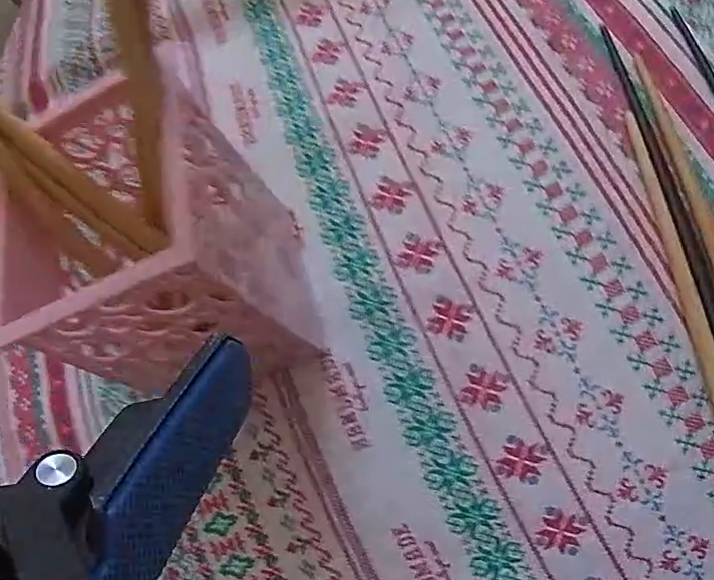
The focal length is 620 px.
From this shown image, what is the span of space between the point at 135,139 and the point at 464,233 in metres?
0.124

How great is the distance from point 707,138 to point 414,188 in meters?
0.120

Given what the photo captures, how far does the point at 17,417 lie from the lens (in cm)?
27.8

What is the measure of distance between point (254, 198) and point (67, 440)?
0.152 meters

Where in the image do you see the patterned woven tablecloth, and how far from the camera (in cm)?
(464, 75), 25.1 cm

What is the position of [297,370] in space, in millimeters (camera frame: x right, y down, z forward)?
(-23, 31, 237)

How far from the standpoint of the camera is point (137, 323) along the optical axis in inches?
6.65

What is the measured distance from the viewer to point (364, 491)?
0.216 meters

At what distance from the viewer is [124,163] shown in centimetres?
20.7

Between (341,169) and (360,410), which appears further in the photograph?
(341,169)

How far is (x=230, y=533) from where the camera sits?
0.746 feet

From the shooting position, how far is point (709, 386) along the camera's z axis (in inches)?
7.15

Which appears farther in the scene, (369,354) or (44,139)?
(369,354)

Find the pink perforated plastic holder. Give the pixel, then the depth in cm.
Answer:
[154, 275], 14.6 cm

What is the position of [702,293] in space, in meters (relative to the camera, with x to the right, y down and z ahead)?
(0.118, 0.005, 0.191)

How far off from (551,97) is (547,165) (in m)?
0.031

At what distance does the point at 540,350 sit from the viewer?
0.209m

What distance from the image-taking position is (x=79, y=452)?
0.259m

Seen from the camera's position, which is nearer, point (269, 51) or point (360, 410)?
point (360, 410)
